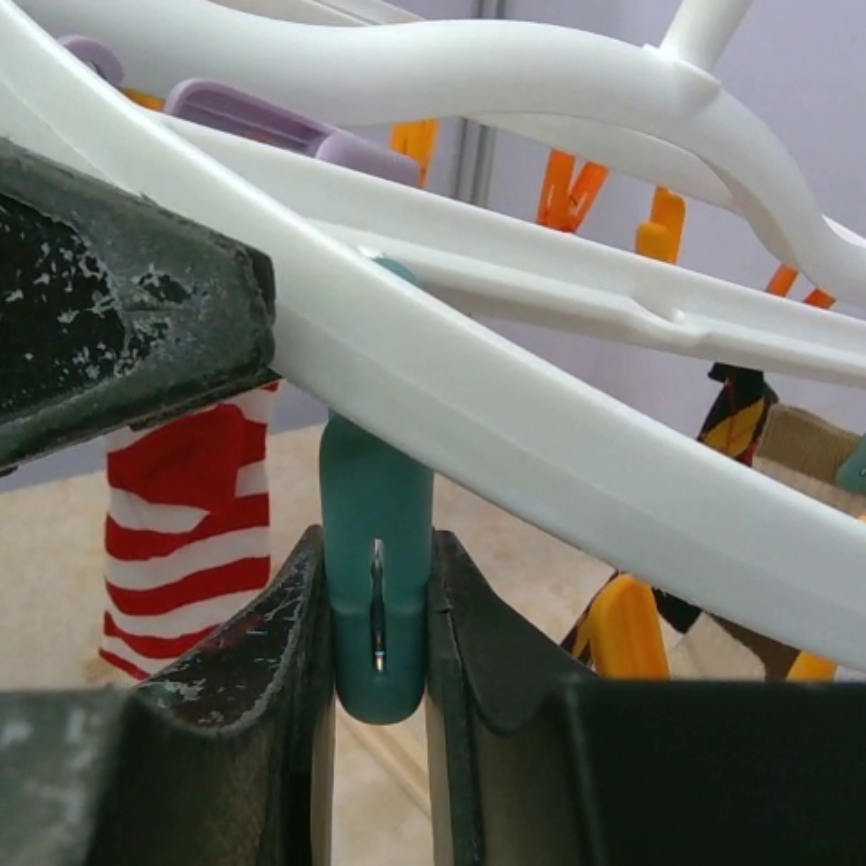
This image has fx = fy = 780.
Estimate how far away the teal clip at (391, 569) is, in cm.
11.1
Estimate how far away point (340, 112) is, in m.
0.163
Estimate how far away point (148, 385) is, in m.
0.073
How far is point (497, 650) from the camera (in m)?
0.088
